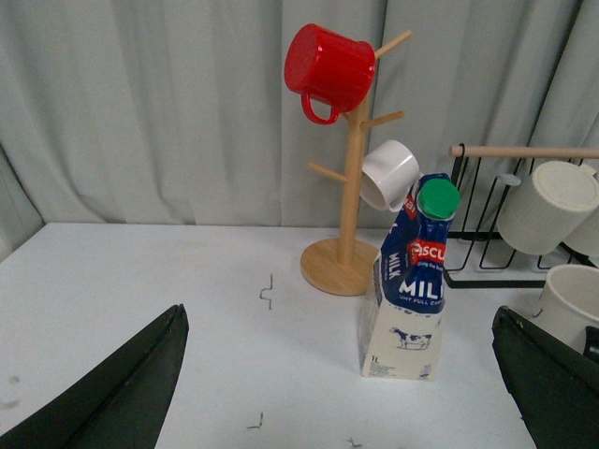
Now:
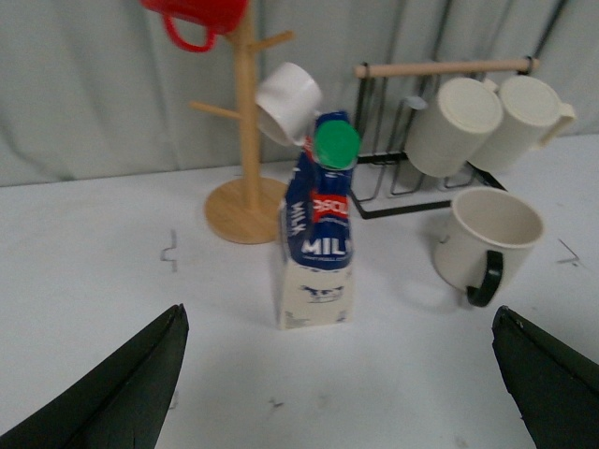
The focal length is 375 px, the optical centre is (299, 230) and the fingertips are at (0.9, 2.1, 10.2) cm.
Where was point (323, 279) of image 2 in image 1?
[414, 322]
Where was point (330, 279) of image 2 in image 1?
[421, 323]
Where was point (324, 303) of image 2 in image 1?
[411, 351]
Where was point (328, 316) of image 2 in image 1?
[413, 368]
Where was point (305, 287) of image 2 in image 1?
[395, 329]
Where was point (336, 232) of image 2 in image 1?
[432, 277]
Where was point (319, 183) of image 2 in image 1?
[420, 231]
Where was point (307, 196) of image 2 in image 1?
[403, 248]
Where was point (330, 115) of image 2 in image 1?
[434, 175]
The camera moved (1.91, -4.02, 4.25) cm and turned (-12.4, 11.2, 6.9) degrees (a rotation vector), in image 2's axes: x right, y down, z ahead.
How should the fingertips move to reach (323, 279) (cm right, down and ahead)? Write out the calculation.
Match in image 1: (414, 322)
Lens distortion: small
Corrected for the turn = (414, 322) rotated by (12.4, -11.2, -6.9) degrees = (340, 228)
Shift in y = 228 - 279 = -51 px
Pixels from centre = 228 - 230 = -2 px
Depth = (focal length * move down - pixels from centre * move ahead) / shift = (375 * (-4.02) - (-2) * 4.25) / (-51) = (-1507.5 - (-8.5)) / (-51) = -1499 / (-51) = 29.4 cm
Right of the camera = (x - centre x) * depth / focal length = (323 - 299) * 29.4 / 375 = 1.9 cm
Down from the camera = (y - centre y) * depth / focal length = (279 - 230) * 29.4 / 375 = 3.8 cm
From the fingertips = (right, down, depth) - fingertips = (1.9, 3.8, 29.4) - (0.9, 2.1, 10.2) = (1.0, 1.7, 19.2) cm
Between the fingers? no
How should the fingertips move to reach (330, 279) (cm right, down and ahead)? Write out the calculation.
Match in image 1: (421, 323)
Lens distortion: small
Corrected for the turn = (421, 323) rotated by (12.4, -11.2, -6.9) degrees = (347, 228)
Shift in y = 228 - 279 = -51 px
Pixels from centre = 228 - 230 = -2 px
Depth = (focal length * move down - pixels from centre * move ahead) / shift = (375 * (-4.02) - (-2) * 4.25) / (-51) = (-1507.5 - (-8.5)) / (-51) = -1499 / (-51) = 29.4 cm
Right of the camera = (x - centre x) * depth / focal length = (330 - 299) * 29.4 / 375 = 2.4 cm
Down from the camera = (y - centre y) * depth / focal length = (279 - 230) * 29.4 / 375 = 3.8 cm
From the fingertips = (right, down, depth) - fingertips = (2.4, 3.8, 29.4) - (0.9, 2.1, 10.2) = (1.5, 1.7, 19.2) cm
Between the fingers? no
